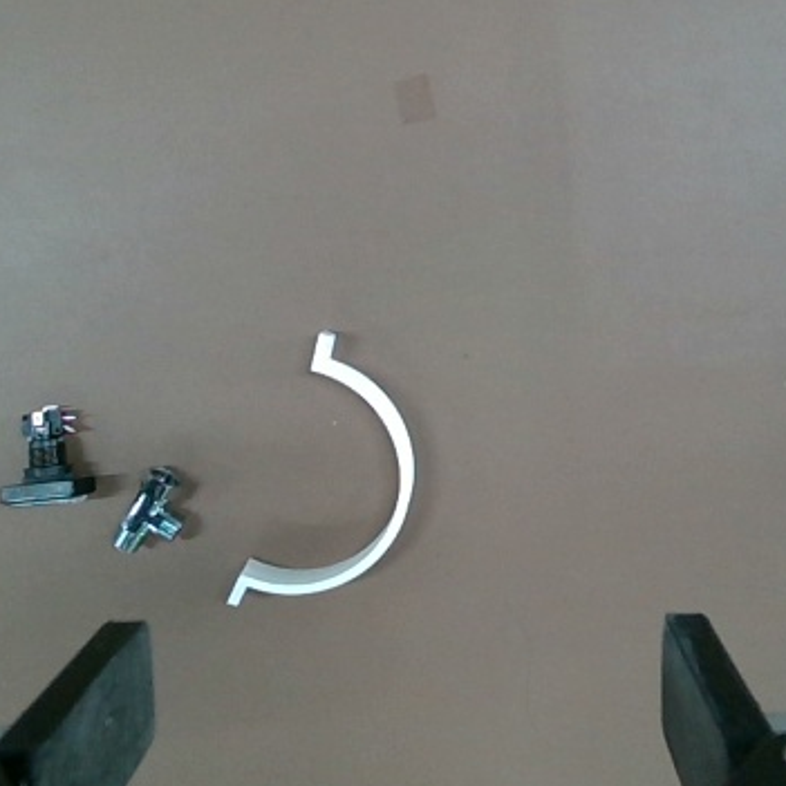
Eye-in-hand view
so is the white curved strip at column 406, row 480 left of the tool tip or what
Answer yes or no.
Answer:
Yes
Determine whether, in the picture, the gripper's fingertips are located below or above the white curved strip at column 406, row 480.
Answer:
Below
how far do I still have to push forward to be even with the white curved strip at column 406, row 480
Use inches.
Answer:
16.1 in
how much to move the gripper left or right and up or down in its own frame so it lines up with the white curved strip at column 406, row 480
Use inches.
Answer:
Left by 1.2 in / down by 3.4 in
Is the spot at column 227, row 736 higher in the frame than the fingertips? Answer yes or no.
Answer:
No
